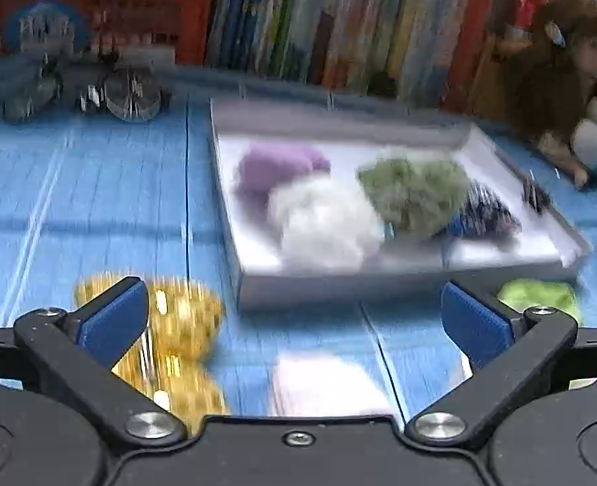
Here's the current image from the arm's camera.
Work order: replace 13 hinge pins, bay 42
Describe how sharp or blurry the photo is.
The photo is noticeably blurry, with smeared highlights that suggest the camera was moving.
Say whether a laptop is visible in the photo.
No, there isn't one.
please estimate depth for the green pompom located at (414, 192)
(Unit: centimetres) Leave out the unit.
36.0
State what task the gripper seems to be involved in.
It seems to be picking up soft, crumpled items and sorting them into a tray.
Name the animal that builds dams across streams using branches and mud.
The beaver builds dams across streams using branches and mud.
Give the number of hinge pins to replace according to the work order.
13 hinge pins
